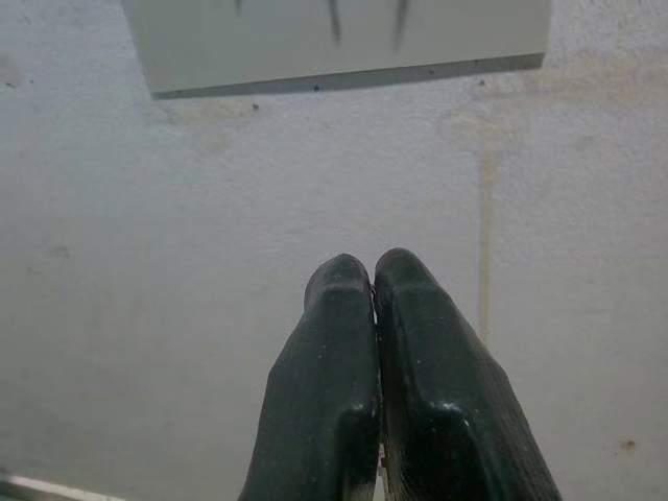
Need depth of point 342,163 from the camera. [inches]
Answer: 13.0 inches from the camera.
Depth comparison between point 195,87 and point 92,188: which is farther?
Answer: That would be point 92,188.
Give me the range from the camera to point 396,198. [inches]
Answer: It's 13.1 inches away.
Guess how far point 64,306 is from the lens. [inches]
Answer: 20.4 inches, roughly.
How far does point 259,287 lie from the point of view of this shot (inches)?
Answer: I'd say 16.5 inches.
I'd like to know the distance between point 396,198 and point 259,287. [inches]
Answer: 6.6 inches
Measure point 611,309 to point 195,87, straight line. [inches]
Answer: Around 14.6 inches, point to point.
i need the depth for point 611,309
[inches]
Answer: About 13.2 inches.
